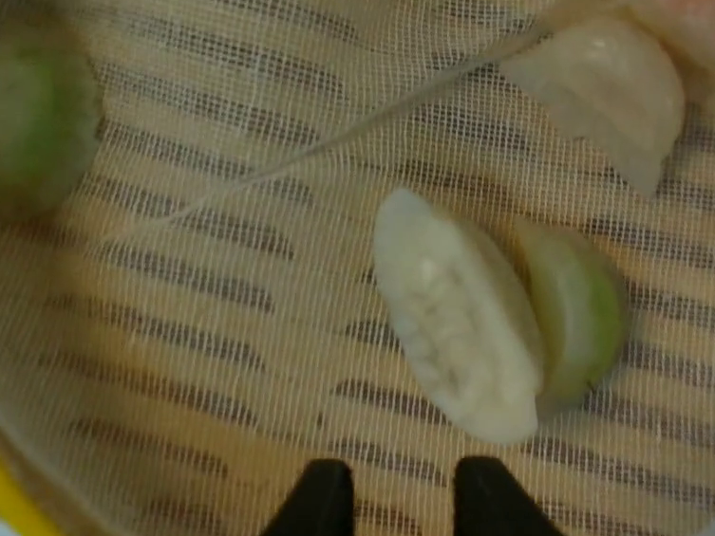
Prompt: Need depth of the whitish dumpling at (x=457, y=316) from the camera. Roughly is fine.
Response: approx. 0.20 m

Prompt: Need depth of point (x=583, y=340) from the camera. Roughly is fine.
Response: approx. 0.21 m

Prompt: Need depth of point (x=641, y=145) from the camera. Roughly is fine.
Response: approx. 0.22 m

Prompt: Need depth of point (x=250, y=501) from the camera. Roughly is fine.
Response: approx. 0.22 m

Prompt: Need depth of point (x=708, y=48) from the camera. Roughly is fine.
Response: approx. 0.22 m

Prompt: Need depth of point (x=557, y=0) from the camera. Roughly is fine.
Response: approx. 0.22 m

